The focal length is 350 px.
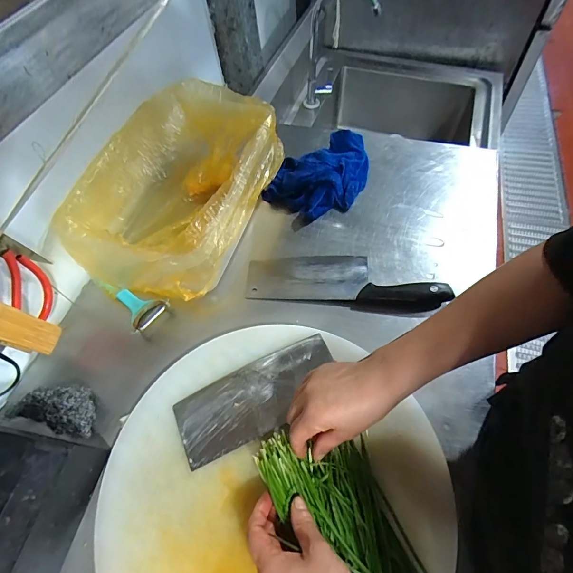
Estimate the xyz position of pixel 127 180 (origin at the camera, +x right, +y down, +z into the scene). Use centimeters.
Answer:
(-25.4, -17.0, 55.8)

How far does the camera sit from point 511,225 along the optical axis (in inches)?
70.50

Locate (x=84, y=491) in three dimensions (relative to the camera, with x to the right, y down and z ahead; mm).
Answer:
(-221, 224, 382)

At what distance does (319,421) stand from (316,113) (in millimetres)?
939

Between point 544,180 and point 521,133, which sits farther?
point 521,133

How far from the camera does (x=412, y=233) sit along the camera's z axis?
56.3cm

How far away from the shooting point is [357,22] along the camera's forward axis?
0.980 m

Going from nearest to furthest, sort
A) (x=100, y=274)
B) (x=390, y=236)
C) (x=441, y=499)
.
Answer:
(x=441, y=499)
(x=100, y=274)
(x=390, y=236)

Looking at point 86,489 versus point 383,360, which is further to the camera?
point 86,489

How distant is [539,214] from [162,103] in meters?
1.959

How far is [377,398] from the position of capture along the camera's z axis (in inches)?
12.40

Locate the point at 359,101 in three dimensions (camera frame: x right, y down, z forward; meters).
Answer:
(0.249, -0.630, 1.192)

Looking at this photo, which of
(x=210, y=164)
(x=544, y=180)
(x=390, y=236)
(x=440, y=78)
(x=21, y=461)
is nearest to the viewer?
(x=21, y=461)

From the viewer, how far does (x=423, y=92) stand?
3.674ft

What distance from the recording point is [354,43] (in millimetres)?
1092

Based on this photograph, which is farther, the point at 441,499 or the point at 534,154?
the point at 534,154

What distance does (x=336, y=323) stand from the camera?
0.486 metres

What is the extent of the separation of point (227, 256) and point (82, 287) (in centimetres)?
24.6

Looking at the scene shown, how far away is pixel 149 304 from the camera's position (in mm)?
514

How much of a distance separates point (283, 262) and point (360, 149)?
0.890 ft

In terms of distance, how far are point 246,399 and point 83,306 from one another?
1.094 ft

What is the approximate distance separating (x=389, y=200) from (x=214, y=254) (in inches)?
12.86

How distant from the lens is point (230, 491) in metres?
0.373
